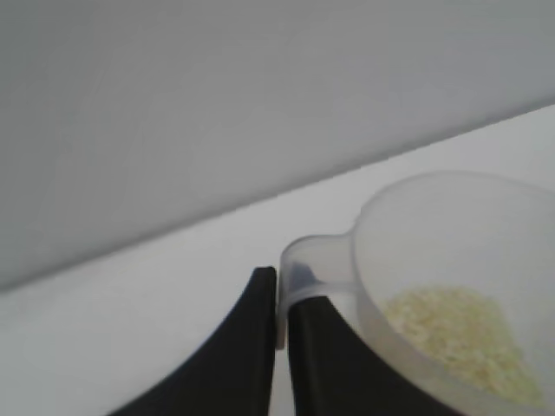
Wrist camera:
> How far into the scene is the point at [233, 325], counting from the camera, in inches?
3.5 inches from the camera.
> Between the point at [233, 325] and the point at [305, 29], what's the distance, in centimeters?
Roughly 26.5 centimeters in a straight line.
